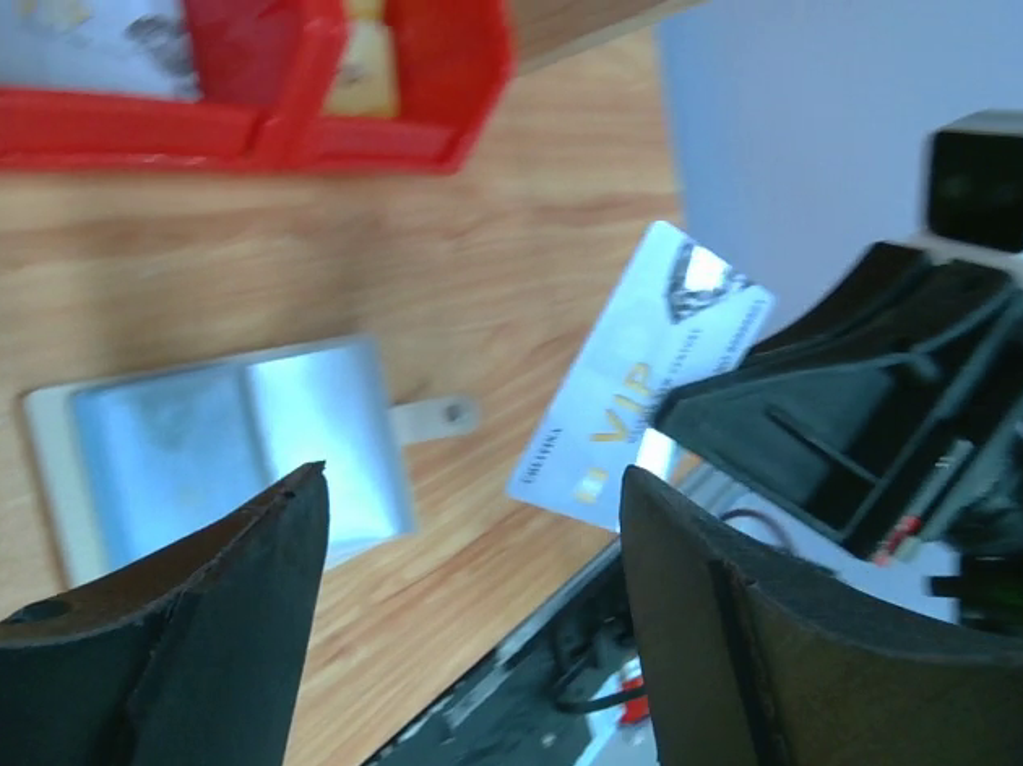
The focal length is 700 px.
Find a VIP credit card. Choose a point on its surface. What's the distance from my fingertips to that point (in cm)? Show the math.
Where the fingertips would meet: at (472, 478), depth ≈ 14.9 cm
VIP credit card: at (682, 315), depth ≈ 19.7 cm
Forward = object depth - fingertip depth = 19.7 - 14.9 = 4.8 cm
Right of the fingertips ≈ 5.9 cm
Down from the fingertips ≈ -4.0 cm
Total distance = sqrt(forward^2 + right^2 + down^2) = sqrt(4.8^2 + 5.9^2 + (-4.0)^2) = 8.6 cm
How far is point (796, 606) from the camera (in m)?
0.077
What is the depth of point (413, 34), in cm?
36.7
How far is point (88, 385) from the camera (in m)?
0.255
